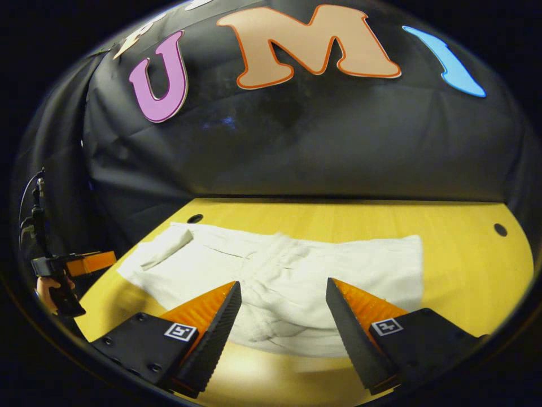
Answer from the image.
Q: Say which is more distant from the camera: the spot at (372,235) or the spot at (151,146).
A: the spot at (151,146)
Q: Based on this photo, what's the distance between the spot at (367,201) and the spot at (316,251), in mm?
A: 269 millimeters
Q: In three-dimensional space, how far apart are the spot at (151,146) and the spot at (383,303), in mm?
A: 782 millimeters
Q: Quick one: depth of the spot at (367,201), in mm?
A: 439 millimeters
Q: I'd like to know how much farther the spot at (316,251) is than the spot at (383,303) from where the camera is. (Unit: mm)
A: 186 millimeters
